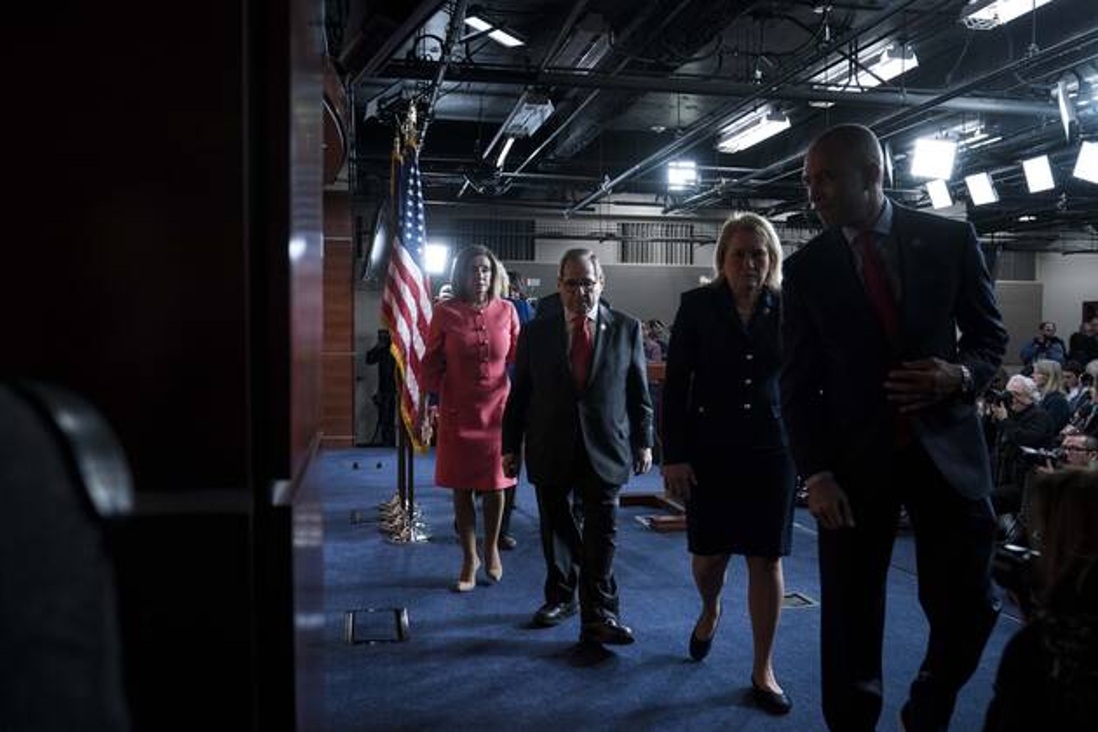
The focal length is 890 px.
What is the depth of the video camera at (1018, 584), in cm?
175.4
